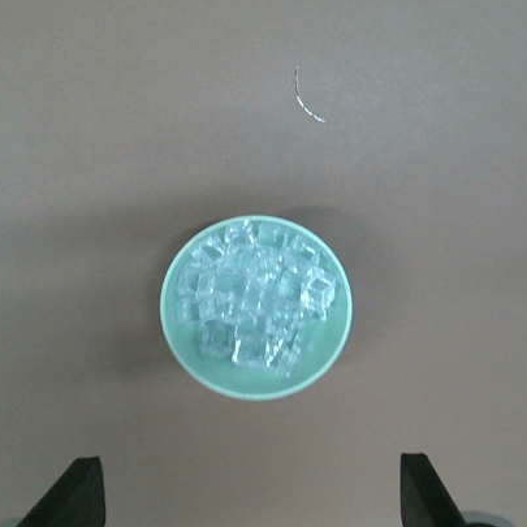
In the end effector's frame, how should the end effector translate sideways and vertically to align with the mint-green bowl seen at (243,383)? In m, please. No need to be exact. Left by 0.02 m, down by 0.04 m.
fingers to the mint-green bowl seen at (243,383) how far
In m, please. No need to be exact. ~0.21 m.
